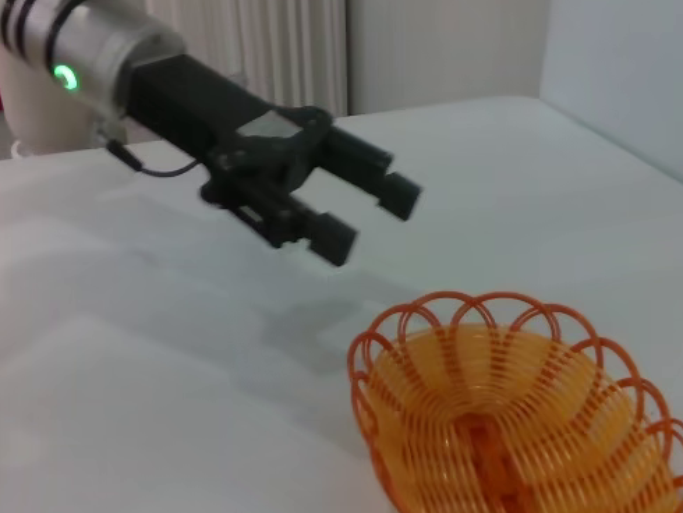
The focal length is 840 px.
**Question:** In terms of distance from the camera, by what margin does pixel 446,152 exceed the basket at 526,466? (Unit: m)
**Answer:** 0.337

**Question:** Distance between pixel 259,113 and the table at 80,403 please
(Unit: m)
**Answer:** 0.171

**Question:** Where along the depth axis is pixel 554,14, counting from the camera? (Unit: m)
**Answer:** 0.774

